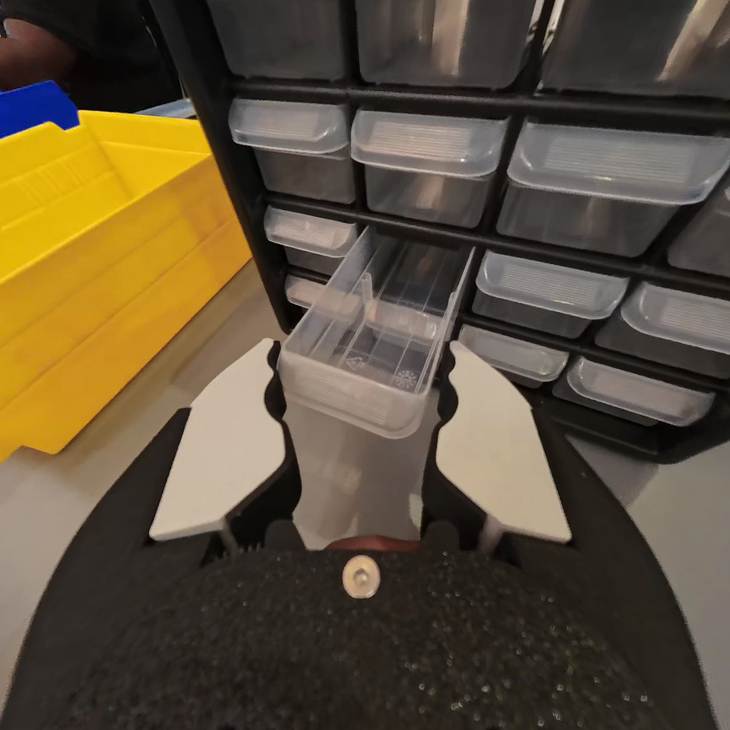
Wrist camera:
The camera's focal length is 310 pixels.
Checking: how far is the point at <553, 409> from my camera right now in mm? I'd say 184 mm.
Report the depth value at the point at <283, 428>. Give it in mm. I'd say 82 mm.
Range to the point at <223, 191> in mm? Roughly 256 mm from the viewpoint.
